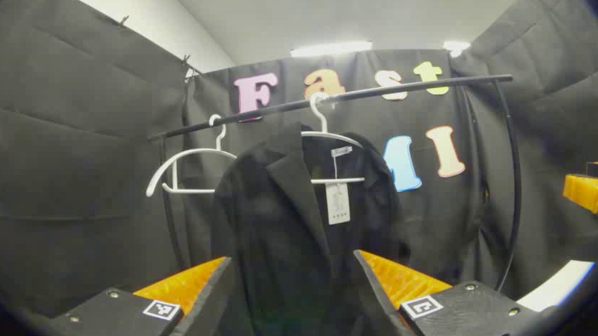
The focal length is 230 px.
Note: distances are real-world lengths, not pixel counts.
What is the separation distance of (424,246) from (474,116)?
0.88 m

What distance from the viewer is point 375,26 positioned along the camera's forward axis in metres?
2.18

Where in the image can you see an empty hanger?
(188, 165)

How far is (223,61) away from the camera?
256.6cm

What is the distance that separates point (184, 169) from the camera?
1.23 meters

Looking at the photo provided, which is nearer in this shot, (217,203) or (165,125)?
(217,203)

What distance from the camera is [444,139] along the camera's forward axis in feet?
3.67

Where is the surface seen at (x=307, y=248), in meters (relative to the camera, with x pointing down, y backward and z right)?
(0.139, -0.330, 0.014)

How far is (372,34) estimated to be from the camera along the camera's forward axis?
2.33m

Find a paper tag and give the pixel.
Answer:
[338,200]

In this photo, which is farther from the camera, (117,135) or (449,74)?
(449,74)

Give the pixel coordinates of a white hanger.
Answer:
(325, 133)

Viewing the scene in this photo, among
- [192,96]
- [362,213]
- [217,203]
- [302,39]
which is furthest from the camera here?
[302,39]

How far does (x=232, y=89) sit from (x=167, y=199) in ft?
3.49

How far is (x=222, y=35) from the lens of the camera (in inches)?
91.83

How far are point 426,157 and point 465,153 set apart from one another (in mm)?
278

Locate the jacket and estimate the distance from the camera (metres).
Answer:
(290, 219), 0.338 metres

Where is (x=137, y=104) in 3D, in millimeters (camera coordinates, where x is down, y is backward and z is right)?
(-347, -937, -845)

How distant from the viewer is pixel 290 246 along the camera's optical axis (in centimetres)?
32.9

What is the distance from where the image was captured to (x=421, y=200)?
3.461 ft

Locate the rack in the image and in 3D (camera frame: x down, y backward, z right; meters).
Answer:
(333, 98), at (-0.167, -0.465, 0.076)

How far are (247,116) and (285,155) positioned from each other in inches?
8.26
